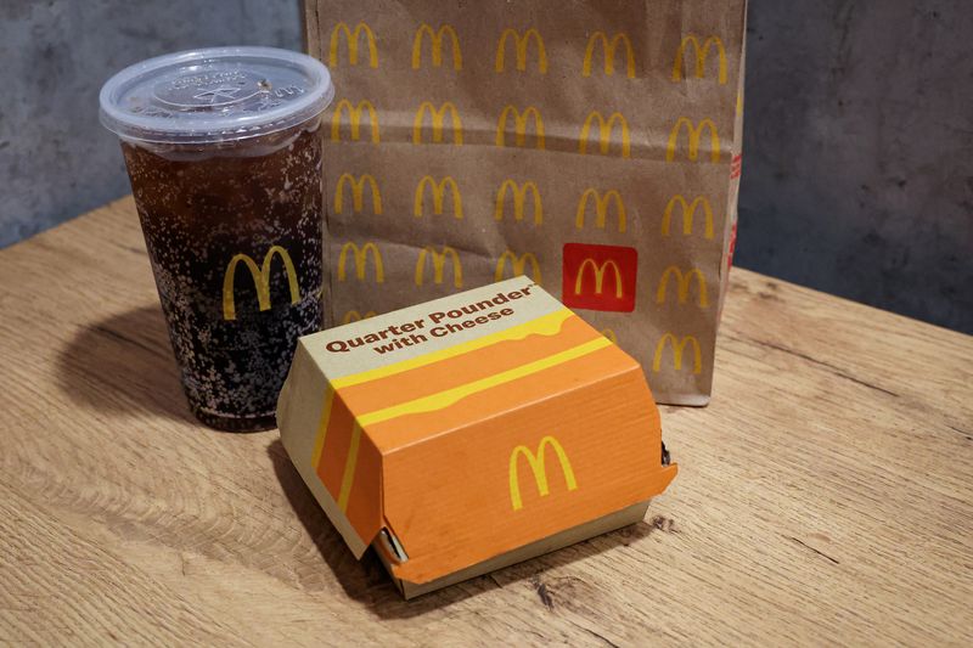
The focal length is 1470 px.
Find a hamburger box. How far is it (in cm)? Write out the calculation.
Position in the image: (471, 433)
Opposite edges: (281, 429), (661, 437)
Span in pixels = √((661 - 281)² + (437 - 429)²) = 380 px
Physical span ≈ 14.6 cm
Depth = focal length × physical span / span in pixels = 1470 × 14.6 / 380 = 56.5 cm
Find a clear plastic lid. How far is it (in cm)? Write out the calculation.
Position in the image: (215, 94)
Opposite edges: (101, 106), (332, 84)
Span in pixels = √((332 - 101)² + (106 - 84)²) = 232 px
Physical span ≈ 9.6 cm
Depth = focal length × physical span / span in pixels = 1470 × 9.6 / 232 = 60.8 cm
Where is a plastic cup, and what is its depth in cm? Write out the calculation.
Position in the image: (228, 212)
Opposite edges: (213, 51), (246, 430)
Span in pixels = √((246 - 213)² + (430 - 51)²) = 380 px
Physical span ≈ 15.7 cm
Depth = focal length × physical span / span in pixels = 1470 × 15.7 / 380 = 60.7 cm
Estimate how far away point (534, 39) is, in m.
0.619
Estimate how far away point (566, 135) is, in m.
0.633
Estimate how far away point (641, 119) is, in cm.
62.3
